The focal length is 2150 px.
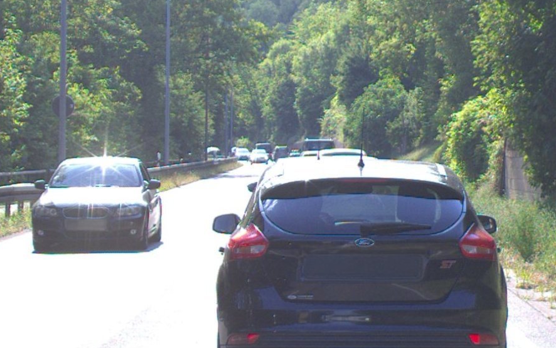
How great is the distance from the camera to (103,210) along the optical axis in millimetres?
34563

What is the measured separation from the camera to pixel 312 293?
40.9ft

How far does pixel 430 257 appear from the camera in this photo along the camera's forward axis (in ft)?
40.1

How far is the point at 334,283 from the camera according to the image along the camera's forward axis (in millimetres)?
12438

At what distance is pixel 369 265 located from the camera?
40.9 feet

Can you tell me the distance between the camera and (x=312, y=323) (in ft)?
40.5

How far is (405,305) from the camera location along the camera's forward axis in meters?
12.4

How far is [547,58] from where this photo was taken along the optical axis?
39812mm

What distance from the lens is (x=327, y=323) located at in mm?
12383

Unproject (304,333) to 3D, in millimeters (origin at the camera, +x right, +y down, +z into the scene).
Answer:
(152, 914, 12388)
